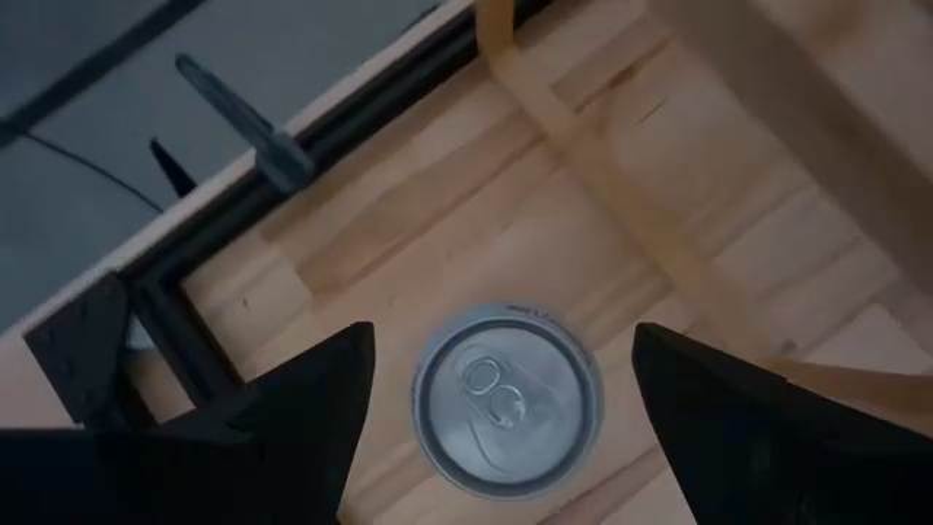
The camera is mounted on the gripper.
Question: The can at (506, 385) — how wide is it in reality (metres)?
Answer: 0.054

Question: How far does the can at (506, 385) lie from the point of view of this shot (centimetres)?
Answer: 13.2

